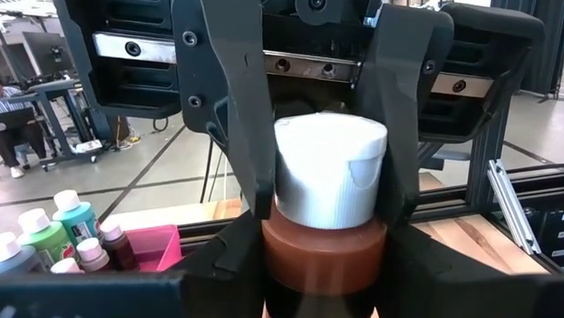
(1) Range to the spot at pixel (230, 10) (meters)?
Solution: 0.10
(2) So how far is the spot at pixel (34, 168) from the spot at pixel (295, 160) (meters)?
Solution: 4.61
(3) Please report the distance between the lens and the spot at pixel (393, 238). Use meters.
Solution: 0.07
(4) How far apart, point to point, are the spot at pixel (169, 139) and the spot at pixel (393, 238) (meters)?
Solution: 4.29
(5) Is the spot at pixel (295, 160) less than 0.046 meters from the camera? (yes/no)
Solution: no
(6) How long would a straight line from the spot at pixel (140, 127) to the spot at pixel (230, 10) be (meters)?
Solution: 5.17
